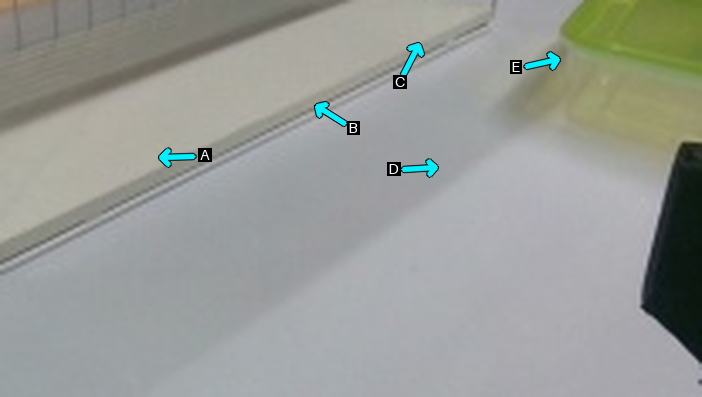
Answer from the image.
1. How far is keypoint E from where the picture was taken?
~50.2 cm
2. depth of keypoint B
~40.8 cm
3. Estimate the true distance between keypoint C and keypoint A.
~20.4 cm
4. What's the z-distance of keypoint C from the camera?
~47.1 cm
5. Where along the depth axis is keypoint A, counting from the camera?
~33.3 cm
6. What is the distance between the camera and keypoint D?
~37.7 cm
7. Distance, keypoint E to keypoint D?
~17.2 cm
